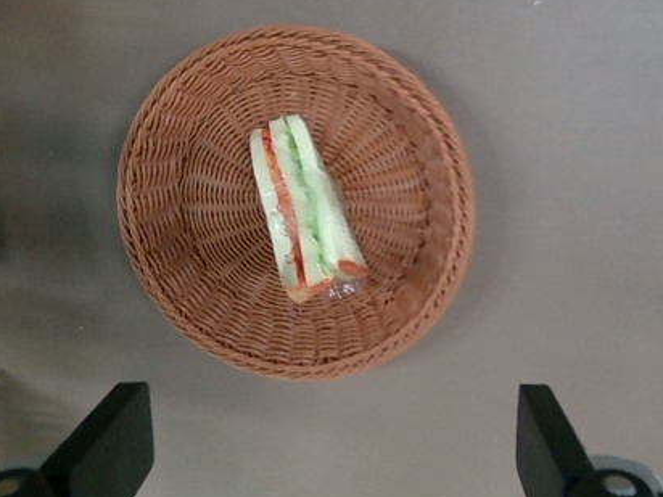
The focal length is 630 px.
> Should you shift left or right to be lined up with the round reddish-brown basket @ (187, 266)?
Left
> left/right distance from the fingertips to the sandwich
4.6 cm left
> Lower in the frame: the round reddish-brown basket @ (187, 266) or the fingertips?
The fingertips
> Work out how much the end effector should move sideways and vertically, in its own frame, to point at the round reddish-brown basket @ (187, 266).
16.2 cm left, then 7.7 cm down
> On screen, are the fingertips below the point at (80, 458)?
No
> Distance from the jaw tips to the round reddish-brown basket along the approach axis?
38.4 cm
